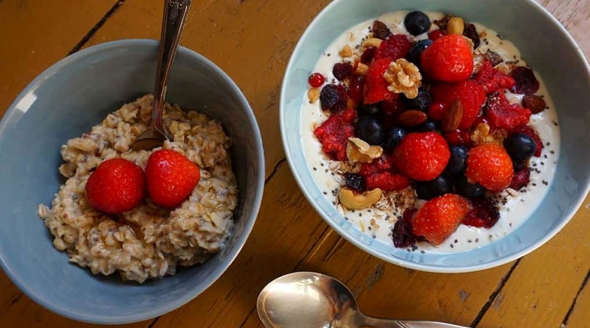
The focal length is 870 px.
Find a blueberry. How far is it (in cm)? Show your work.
Location: (519, 147)
Edge pixels: (504, 143), (536, 150)
Apparent span = √((536 − 504)² + (150 − 143)²) = 33 px
Actual span ≈ 1.7 cm
Depth = focal length × actual span ÷ apparent span = 870 × 1.7 ÷ 33 = 44.8 cm
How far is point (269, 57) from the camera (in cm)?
47.0
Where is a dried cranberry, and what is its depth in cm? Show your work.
Location: (482, 214)
Edge pixels: (463, 219), (497, 209)
Apparent span = √((497 − 463)² + (219 − 209)²) = 35 px
Actual span ≈ 1.8 cm
Depth = focal length × actual span ÷ apparent span = 870 × 1.8 ÷ 35 = 44.7 cm
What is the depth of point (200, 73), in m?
0.425
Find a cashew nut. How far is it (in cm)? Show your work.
Location: (358, 198)
Edge pixels: (339, 198), (380, 197)
Apparent span = √((380 − 339)² + (198 − 197)²) = 41 px
Actual span ≈ 2.1 cm
Depth = focal length × actual span ÷ apparent span = 870 × 2.1 ÷ 41 = 44.6 cm
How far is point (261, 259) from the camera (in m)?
0.454
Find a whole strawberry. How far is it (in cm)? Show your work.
Location: (115, 186)
Edge pixels: (86, 198), (144, 174)
Apparent span = √((144 − 86)² + (198 − 174)²) = 63 px
Actual span ≈ 3.0 cm
Depth = focal length × actual span ÷ apparent span = 870 × 3.0 ÷ 63 = 41.4 cm
